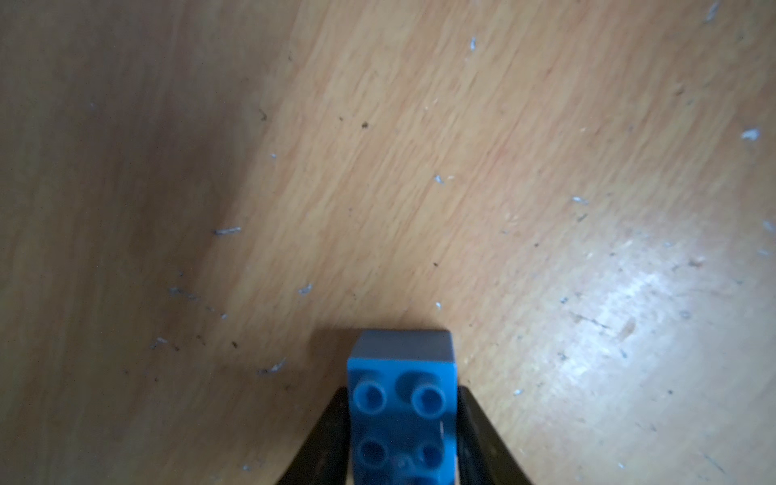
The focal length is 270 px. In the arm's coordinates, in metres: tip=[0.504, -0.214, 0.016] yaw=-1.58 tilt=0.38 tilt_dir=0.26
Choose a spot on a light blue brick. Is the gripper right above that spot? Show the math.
Light blue brick: pixel (402, 353)
Where the gripper would land: (396, 398)
Gap right in the picture ≈ 0.004 m
Gap up in the picture ≈ 0.023 m
Picture right, in the arm's axes = (cos(yaw), sin(yaw)) = (cos(-1.58), sin(-1.58)) = (-0.009, -1.000)
Picture up, in the arm's axes = (-sin(yaw), cos(yaw)) = (1.000, -0.009)
Move = gap right × picture right + gap up × picture up = 0.004 × (-0.009, -1.000) + 0.023 × (1.000, -0.009) = (0.023, -0.004) m
Target = tip + move = (0.504, -0.214) + (0.023, -0.004) = (0.527, -0.218) m
Distance to move = √(0.023² + (-0.004)²) = 0.023 m
Lined up (within 0.02 m)? 0.023 ≥ 0.02, so no
